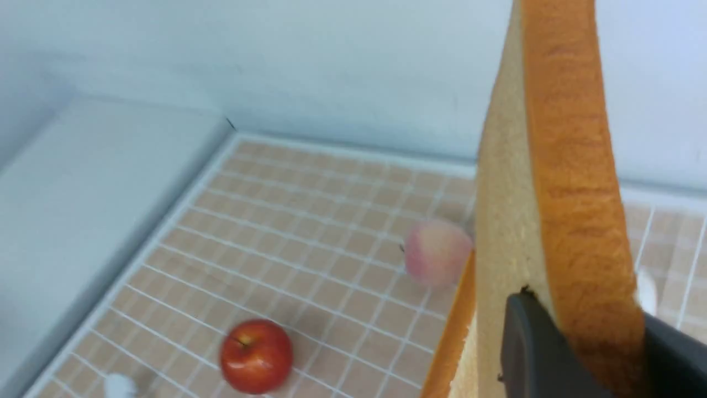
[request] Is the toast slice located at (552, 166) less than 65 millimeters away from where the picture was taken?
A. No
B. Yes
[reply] A
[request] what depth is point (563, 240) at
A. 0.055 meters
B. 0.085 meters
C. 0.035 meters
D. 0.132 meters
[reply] B
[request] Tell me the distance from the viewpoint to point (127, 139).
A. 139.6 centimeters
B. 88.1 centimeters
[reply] B
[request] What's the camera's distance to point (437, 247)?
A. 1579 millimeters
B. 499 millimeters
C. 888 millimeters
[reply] B
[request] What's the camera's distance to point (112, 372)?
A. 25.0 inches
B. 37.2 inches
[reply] A
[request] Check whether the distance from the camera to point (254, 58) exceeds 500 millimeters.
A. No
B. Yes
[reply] B
